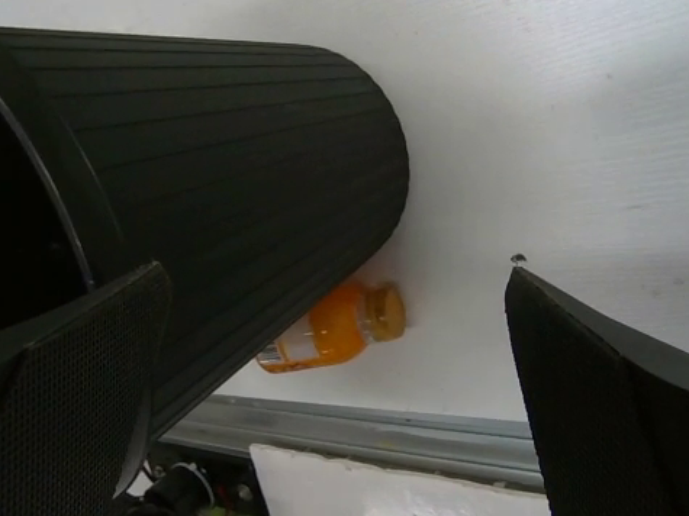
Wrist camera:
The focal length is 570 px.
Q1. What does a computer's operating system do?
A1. It manages the computer's hardware and lets other programs run.

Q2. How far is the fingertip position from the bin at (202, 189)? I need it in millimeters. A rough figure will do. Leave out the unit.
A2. 107

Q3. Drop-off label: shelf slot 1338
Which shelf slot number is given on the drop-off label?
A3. Slot 1338

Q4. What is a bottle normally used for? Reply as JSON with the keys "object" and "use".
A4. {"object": "bottle", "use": "holding liquids"}

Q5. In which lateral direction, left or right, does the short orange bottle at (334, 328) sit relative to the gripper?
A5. left

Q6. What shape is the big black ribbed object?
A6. Roughly cylindrical

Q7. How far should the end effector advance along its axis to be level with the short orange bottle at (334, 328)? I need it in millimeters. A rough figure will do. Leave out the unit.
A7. 122

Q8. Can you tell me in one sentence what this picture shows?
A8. A wrist or gripper camera looks down at a white surface where a large black ribbed cylindrical container lies partly over a small orange bottle, with dark gripper fingers at the sides.

